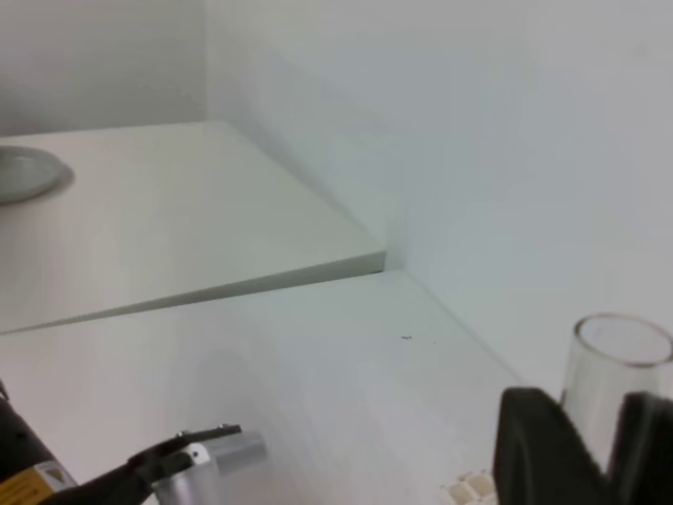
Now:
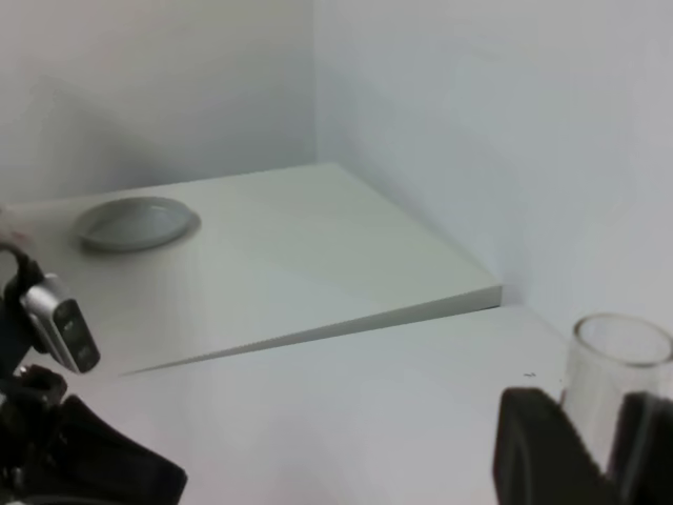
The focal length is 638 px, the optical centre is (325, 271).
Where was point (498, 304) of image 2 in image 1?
[381, 269]
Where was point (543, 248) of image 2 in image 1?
[425, 215]
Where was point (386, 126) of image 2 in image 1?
[277, 86]
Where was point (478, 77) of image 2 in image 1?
[370, 40]
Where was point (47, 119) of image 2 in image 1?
out of view
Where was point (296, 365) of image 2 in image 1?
[175, 328]
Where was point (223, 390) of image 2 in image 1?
[94, 354]
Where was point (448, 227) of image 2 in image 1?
[336, 192]
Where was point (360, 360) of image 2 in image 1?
[243, 323]
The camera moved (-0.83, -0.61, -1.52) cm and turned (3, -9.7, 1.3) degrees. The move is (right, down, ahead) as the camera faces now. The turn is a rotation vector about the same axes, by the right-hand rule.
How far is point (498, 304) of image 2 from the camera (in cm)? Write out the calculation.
Match in image 1: (381, 269)
Lens distortion: small
Without the rotation = (381, 269) rotated by (-3, 9.7, -1.3) degrees = (493, 300)
Parallax in x = 493 - 498 = -5 px, too small to triangulate
Depth: about 92.0 cm
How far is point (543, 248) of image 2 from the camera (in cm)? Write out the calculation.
Match in image 1: (425, 215)
Lens distortion: small
Without the rotation = (425, 215) rotated by (-3, 9.7, -1.3) degrees = (538, 243)
Parallax in x = 538 - 543 = -5 px, too small to triangulate
Depth: about 80.3 cm
